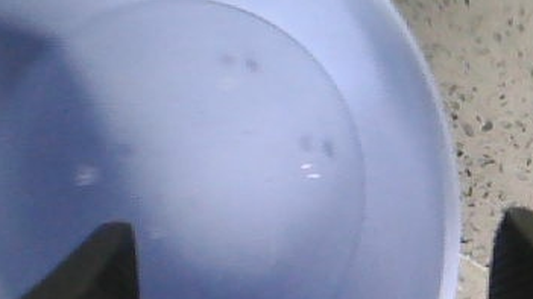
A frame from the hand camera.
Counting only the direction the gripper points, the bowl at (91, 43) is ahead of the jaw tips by 109 mm.
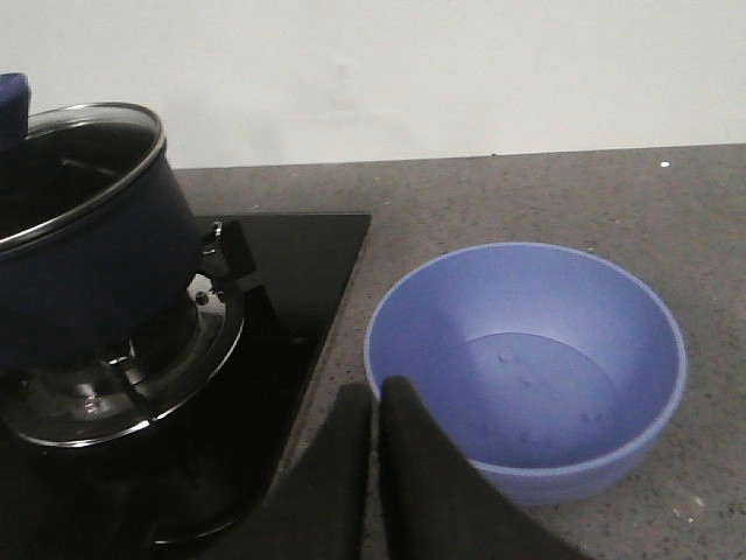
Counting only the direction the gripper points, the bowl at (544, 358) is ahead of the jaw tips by 198 mm.
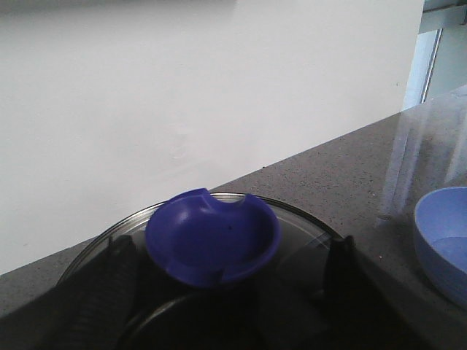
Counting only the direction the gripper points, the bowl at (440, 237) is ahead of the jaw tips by 221 mm.
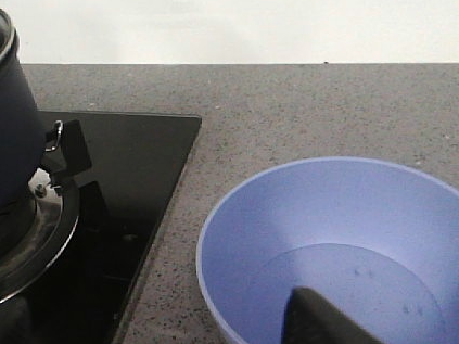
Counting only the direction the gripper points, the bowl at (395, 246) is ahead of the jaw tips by 184 mm.
